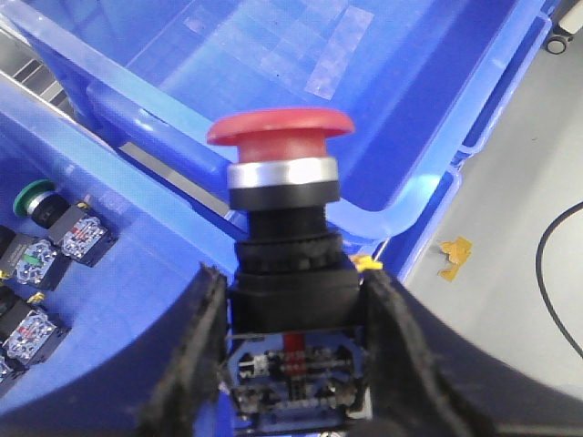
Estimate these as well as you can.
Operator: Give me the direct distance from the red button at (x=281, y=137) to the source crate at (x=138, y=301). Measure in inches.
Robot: 12.3 in.
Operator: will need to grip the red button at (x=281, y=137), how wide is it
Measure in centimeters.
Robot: 1.2 cm.
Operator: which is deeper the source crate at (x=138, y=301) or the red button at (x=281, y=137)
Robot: The source crate.
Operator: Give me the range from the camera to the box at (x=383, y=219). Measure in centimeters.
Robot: 24.2 cm.
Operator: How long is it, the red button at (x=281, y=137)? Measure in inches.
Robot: 1.5 in.
